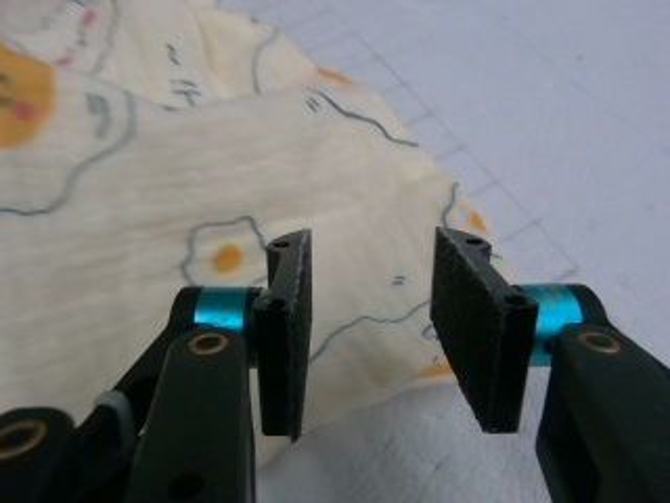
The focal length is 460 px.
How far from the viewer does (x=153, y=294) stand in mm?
135

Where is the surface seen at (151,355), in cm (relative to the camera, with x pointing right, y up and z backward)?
(-2.9, -1.6, -7.1)

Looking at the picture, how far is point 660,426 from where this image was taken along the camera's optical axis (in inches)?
2.05

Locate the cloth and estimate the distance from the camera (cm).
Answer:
(91,210), 15.1 cm

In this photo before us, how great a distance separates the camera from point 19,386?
5.09 inches

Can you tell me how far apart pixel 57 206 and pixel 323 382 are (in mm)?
109

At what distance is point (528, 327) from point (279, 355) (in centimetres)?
3.9

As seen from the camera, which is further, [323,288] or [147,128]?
[147,128]

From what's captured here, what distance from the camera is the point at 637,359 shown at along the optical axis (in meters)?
0.064

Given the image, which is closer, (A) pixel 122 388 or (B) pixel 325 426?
(A) pixel 122 388

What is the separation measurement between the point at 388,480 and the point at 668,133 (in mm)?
158

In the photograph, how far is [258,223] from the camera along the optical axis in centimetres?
15.0

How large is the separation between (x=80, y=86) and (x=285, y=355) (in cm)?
16.6

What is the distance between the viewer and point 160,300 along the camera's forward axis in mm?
133

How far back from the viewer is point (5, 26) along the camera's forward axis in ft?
0.683

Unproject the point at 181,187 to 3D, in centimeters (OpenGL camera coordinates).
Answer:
(-5.4, 2.2, -15.7)

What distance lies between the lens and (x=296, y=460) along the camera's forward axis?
118mm

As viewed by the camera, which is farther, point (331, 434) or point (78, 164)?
point (78, 164)
